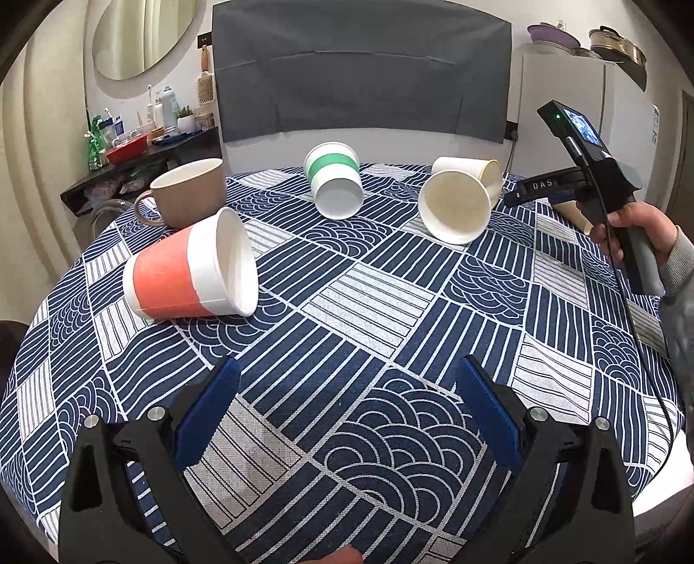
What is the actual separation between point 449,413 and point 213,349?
0.496 ft

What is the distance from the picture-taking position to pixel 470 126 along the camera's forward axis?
34.13 inches

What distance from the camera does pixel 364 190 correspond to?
367 millimetres

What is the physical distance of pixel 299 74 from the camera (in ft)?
2.366

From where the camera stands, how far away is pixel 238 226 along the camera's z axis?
0.184 m

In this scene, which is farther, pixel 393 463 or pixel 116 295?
pixel 116 295

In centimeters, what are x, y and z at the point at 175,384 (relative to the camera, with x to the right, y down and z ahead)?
(-10.8, 6.5, 13.6)

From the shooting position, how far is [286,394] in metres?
0.139

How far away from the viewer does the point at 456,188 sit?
9.25 inches

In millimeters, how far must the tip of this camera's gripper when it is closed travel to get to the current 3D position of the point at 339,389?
28

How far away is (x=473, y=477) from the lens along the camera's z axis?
96 millimetres

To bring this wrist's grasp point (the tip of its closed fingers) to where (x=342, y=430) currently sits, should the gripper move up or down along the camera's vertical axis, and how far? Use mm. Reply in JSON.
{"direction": "down", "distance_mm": 41}

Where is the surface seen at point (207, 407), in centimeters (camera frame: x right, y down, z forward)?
(-4.8, 4.3, 7.7)

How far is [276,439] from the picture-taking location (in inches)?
4.62

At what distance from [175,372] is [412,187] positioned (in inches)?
15.08

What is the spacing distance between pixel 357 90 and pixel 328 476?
1029 millimetres

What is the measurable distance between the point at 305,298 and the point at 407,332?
7.9 centimetres

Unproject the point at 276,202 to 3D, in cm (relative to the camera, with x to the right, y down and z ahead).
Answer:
(-9.2, -10.6, 33.7)

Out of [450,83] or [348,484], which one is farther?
[450,83]

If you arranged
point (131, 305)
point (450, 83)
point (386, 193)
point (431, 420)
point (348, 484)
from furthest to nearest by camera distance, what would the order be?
point (450, 83)
point (386, 193)
point (131, 305)
point (431, 420)
point (348, 484)

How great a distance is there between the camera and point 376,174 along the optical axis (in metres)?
0.428

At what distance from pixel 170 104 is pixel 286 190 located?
2.783 feet

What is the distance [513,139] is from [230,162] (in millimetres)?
1216

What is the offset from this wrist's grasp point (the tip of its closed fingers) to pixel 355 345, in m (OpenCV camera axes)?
(0.006, 0.005, 0.035)

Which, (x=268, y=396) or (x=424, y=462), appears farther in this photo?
(x=268, y=396)

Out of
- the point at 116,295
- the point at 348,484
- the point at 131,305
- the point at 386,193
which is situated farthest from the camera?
the point at 386,193

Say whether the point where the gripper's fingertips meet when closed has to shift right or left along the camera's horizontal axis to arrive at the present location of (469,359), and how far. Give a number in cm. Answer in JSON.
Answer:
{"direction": "right", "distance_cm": 5.2}
